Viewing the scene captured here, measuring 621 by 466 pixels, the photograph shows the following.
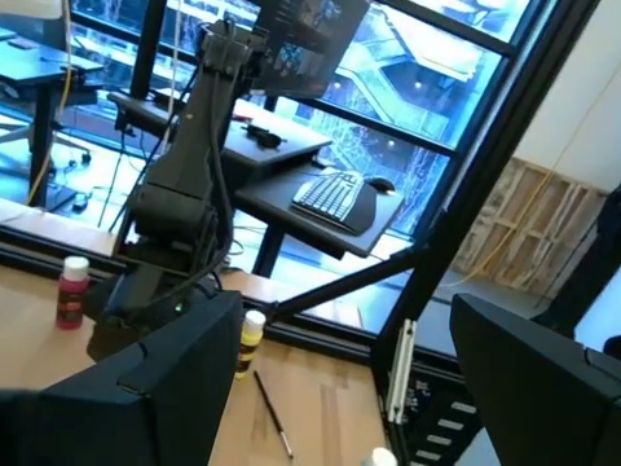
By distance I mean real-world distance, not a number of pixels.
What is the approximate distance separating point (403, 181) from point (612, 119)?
1573 mm

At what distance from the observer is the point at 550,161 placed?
3205 mm

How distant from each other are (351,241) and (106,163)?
2.548 metres

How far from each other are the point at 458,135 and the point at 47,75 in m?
2.924

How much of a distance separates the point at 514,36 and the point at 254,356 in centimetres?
345.7

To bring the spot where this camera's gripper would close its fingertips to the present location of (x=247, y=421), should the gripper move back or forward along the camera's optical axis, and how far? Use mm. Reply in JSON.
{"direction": "forward", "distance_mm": 415}

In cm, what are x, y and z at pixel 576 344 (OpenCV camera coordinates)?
(4.8, 2.0, 7.6)

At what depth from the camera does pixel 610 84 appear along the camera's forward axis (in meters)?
2.971

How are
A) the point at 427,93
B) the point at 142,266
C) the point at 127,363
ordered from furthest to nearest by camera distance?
the point at 427,93 > the point at 142,266 > the point at 127,363

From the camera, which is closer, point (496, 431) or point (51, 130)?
point (496, 431)

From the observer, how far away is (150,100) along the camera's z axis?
1.144 metres

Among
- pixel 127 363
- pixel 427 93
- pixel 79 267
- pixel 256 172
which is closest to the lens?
pixel 127 363

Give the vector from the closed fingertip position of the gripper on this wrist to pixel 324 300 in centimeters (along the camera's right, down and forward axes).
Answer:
(1.2, 8.5, 54.0)

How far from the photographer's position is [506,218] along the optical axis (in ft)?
11.173

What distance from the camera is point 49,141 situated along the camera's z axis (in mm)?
1996

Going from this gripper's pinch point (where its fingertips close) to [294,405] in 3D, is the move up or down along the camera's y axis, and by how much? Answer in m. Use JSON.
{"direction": "down", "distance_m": 0.217}

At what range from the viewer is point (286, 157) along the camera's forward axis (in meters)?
1.161

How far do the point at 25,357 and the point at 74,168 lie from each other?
8.347 feet

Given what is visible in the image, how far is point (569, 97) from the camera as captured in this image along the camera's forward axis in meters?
3.021

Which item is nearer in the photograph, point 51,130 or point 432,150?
point 51,130

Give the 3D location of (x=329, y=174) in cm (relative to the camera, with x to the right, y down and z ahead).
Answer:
(5.9, -18.7, 134.1)

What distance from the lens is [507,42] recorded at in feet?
10.496

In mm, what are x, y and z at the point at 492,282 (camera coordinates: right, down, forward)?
(1560, 429, 3598)

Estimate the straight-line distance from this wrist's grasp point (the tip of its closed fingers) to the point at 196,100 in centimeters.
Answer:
37.5

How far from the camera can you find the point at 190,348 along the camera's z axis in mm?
72

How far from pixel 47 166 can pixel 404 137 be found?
2.571m

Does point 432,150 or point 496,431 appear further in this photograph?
point 432,150
